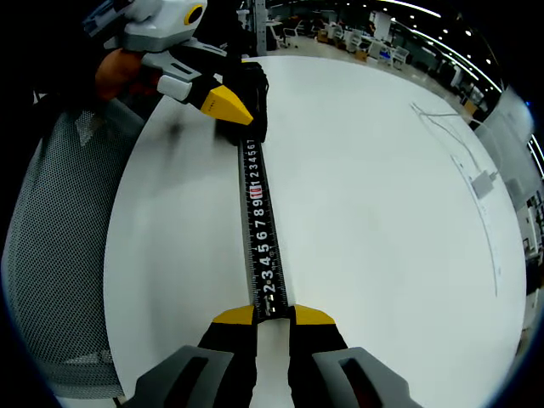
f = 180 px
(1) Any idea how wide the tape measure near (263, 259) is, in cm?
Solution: 2.3
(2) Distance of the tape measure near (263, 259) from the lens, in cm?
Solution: 11.8
